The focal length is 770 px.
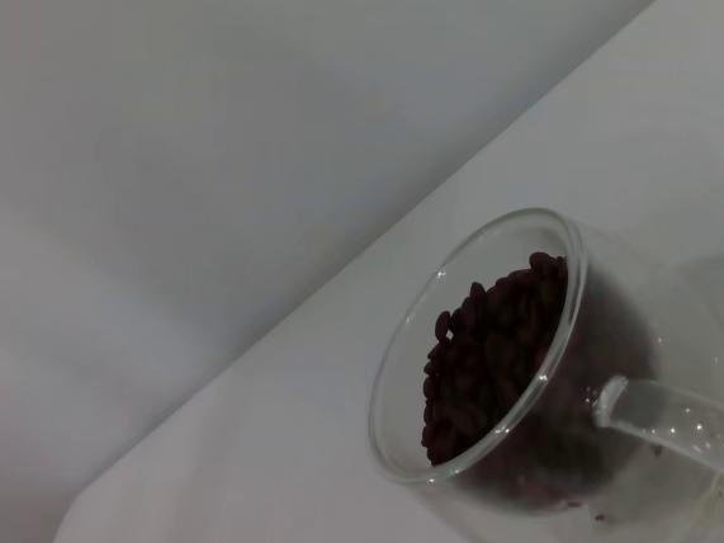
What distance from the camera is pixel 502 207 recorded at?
1.366 ft

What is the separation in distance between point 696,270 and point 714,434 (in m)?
0.120

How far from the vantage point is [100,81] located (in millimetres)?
506

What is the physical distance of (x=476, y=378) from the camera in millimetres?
231

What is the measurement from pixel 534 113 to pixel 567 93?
2.4 cm

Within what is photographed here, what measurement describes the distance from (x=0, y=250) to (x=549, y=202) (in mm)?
449

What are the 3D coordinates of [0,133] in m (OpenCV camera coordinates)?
(-0.249, -0.095, 0.541)

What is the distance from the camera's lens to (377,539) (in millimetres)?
347

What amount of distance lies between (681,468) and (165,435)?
0.603m

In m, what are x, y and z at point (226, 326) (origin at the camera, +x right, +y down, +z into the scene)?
(-0.117, 0.048, 0.662)

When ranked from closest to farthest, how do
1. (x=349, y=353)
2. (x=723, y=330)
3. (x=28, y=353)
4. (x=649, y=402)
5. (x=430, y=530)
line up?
1. (x=649, y=402)
2. (x=723, y=330)
3. (x=430, y=530)
4. (x=349, y=353)
5. (x=28, y=353)

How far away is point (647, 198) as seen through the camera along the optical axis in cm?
31.6

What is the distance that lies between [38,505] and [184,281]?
0.451m

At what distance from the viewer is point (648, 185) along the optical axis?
32.0cm

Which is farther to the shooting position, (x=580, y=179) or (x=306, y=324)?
(x=306, y=324)

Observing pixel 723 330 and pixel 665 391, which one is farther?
pixel 723 330

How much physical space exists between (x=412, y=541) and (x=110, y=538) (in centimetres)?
47.6

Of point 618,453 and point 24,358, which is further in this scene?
point 24,358

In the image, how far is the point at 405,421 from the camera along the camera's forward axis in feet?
0.796

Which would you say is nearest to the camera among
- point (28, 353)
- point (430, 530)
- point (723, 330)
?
point (723, 330)

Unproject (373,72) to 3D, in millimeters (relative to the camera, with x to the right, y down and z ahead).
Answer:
(7, -124, 482)

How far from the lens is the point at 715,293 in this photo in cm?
25.5

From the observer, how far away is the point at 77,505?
88.9 centimetres
